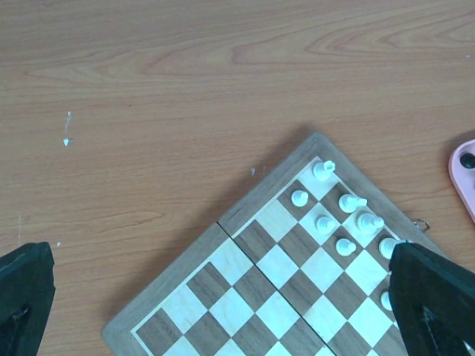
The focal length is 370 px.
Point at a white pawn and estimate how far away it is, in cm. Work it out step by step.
Location: (349, 203)
Edges: (339, 203), (366, 203)
Size in the image = 366 - 339 = 27 px
True size: about 2.7 cm
Depth = focal length * true size / size in the image = 370 * 2.7 / 27 = 37.0 cm
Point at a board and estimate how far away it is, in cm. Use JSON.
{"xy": [264, 285], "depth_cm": 33.5}
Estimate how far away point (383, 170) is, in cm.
39.8
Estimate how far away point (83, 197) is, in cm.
37.9
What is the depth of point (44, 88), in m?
0.414
